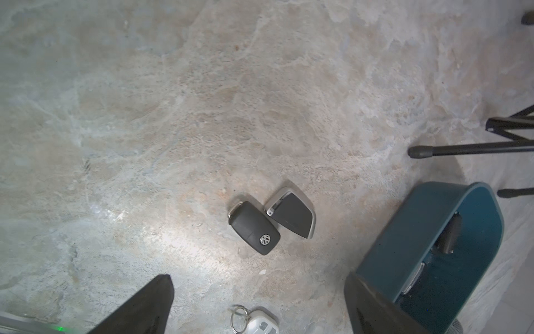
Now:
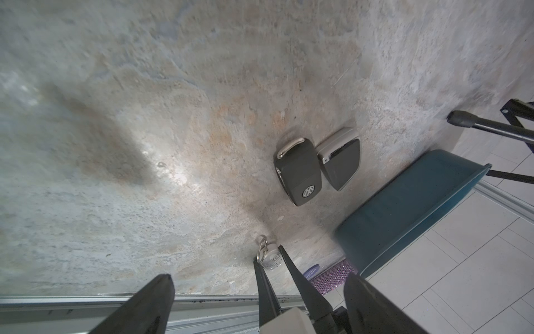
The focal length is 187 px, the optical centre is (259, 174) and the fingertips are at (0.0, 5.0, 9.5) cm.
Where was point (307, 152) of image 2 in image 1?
[246, 210]
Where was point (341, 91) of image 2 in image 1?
[263, 167]
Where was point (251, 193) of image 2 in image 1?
[222, 248]
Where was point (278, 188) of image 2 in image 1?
[245, 243]
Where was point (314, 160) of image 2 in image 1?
[257, 214]
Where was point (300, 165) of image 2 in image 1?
[245, 219]
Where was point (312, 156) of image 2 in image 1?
[252, 212]
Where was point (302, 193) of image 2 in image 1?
[259, 241]
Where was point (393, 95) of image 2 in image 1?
[317, 157]
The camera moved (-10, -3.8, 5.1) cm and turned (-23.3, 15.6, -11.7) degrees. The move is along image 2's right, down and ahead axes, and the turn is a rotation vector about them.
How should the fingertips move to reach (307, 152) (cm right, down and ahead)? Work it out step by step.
In image 1: (246, 210)
Lens distortion: small
Corrected for the turn = (246, 210) rotated by (23.3, -15.6, 11.7) degrees = (192, 123)
Shift in x = 192 - 307 = -115 px
Pixels from centre = 192 - 259 = -67 px
Depth = (focal length * move right - pixels from centre * move ahead) / shift = (187 * (-10) - (-67) * 5.1) / (-115) = (-1870 - (-341.7)) / (-115) = -1528.3 / (-115) = 13.3 cm
Right of the camera = (x - centre x) * depth / focal length = (307 - 259) * 13.3 / 187 = 3.4 cm
Down from the camera = (y - centre y) * depth / focal length = (152 - 174) * 13.3 / 187 = -1.6 cm
Offset = (right, down, depth) - fingertips = (3.4, -1.6, 13.3) - (0.0, 5.0, 9.5) = (3.4, -6.6, 3.8) cm
If I closed now, would that point be between the fingertips? no
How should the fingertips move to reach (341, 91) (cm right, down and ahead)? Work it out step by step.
In image 1: (263, 167)
Lens distortion: small
Corrected for the turn = (263, 167) rotated by (23.3, -15.6, 11.7) degrees = (219, 79)
Shift in x = 219 - 341 = -122 px
Pixels from centre = 219 - 259 = -40 px
Depth = (focal length * move right - pixels from centre * move ahead) / shift = (187 * (-10) - (-40) * 5.1) / (-122) = (-1870 - (-204)) / (-122) = -1666 / (-122) = 13.7 cm
Right of the camera: about 6.0 cm
Down from the camera: about -5.7 cm
Offset = (right, down, depth) - fingertips = (6.0, -5.7, 13.7) - (0.0, 5.0, 9.5) = (6.0, -10.7, 4.2) cm
If I closed now, would that point be between the fingertips? no
